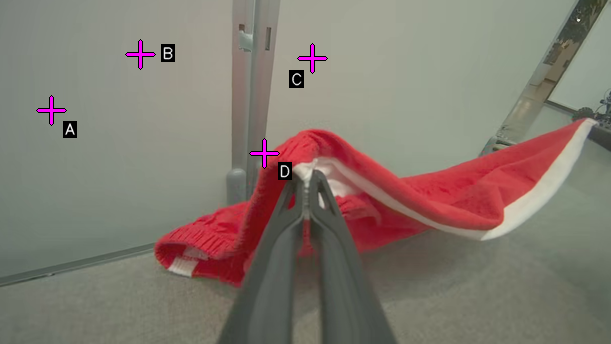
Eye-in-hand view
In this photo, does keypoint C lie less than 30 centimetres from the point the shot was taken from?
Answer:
No
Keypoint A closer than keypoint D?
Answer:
Yes
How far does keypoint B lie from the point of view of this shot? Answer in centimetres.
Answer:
31.5 centimetres
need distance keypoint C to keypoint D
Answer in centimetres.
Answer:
20.2 centimetres
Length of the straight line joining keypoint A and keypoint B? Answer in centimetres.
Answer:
14.0 centimetres
